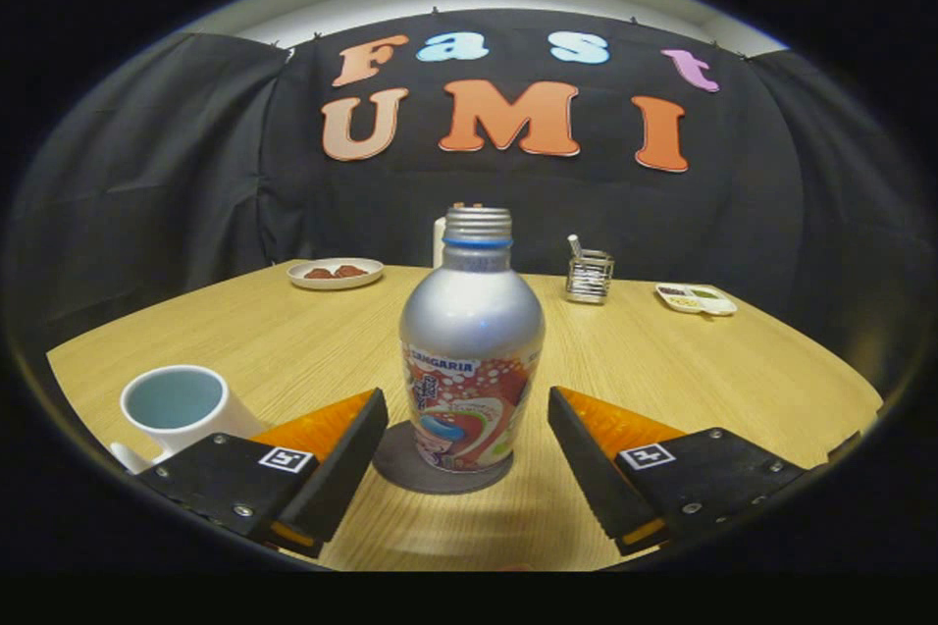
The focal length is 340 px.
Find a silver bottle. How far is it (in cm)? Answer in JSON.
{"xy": [471, 349], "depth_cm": 11.3}
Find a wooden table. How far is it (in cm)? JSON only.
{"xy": [292, 339], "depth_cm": 33.5}
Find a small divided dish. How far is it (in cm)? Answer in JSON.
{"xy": [695, 298], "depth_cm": 50.3}
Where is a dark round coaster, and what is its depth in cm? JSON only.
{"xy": [409, 473], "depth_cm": 14.7}
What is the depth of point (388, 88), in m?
0.743
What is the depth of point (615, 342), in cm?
35.4
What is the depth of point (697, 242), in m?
0.694
